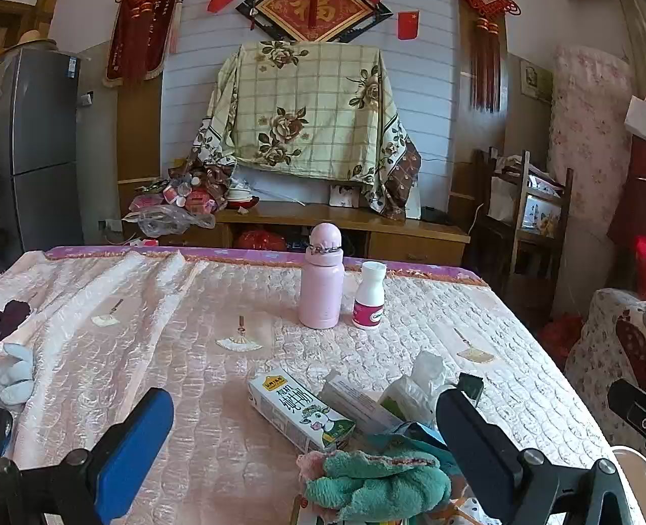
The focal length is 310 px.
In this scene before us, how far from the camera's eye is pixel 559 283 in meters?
1.35

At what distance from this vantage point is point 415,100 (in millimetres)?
1599

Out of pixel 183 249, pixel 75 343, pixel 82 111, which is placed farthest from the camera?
pixel 82 111

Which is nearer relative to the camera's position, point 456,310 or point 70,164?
point 456,310

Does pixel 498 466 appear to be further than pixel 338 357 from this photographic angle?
No

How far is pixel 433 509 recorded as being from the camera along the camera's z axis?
0.19 meters

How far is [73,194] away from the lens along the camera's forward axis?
4.795ft

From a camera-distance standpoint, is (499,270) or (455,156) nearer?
(499,270)

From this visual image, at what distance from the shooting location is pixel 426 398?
26.0 centimetres

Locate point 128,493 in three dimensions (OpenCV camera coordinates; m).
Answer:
(-0.053, 0.061, 0.054)

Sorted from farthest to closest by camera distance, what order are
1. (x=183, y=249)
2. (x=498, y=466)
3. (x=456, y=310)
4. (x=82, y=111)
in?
(x=82, y=111) → (x=183, y=249) → (x=456, y=310) → (x=498, y=466)

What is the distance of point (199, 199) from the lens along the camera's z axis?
1.46 meters

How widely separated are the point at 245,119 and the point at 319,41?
2.117ft

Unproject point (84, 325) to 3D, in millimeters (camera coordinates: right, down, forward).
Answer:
(-433, 101, 433)

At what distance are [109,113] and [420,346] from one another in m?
2.20

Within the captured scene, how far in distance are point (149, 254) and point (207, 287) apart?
0.30m

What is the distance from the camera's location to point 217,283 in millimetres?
640

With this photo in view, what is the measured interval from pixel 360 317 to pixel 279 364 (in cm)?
17.0

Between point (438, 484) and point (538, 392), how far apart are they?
1.054 feet

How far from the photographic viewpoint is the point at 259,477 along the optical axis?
0.785 feet

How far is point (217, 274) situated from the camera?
0.68 meters

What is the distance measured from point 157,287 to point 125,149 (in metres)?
1.61

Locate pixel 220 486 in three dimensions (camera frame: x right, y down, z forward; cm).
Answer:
(-9.5, 20.8, 22.2)
